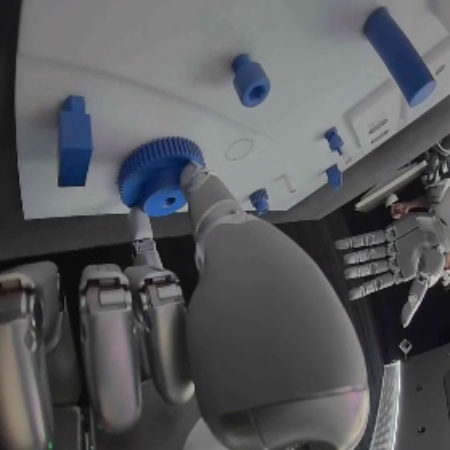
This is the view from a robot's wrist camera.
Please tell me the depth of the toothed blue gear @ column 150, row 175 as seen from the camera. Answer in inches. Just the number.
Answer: 5.1
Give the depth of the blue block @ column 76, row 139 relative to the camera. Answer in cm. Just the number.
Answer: 7.1
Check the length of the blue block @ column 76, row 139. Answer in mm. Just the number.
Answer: 31
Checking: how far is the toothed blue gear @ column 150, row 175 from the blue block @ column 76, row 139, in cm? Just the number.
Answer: 6.0
